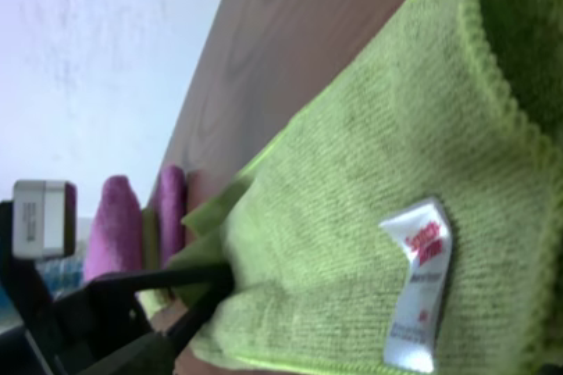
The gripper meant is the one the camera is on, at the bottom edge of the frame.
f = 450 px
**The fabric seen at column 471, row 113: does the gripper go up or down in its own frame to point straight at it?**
For pointing at the fabric seen at column 471, row 113, the required vertical shift in gripper coordinates is up.

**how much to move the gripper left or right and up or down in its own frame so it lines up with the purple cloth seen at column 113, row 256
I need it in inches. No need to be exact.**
It's 10 inches left and 7 inches down in the gripper's frame.

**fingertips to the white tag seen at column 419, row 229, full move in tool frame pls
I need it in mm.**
The fingertips will meet the white tag seen at column 419, row 229 after a gripper-frame move of 17 millimetres right, 20 millimetres up and 26 millimetres forward.

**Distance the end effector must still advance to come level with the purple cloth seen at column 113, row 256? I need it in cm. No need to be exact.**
Approximately 33 centimetres.

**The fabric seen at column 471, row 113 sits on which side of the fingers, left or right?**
Hmm, right.

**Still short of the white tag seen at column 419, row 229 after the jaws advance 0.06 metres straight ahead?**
No.

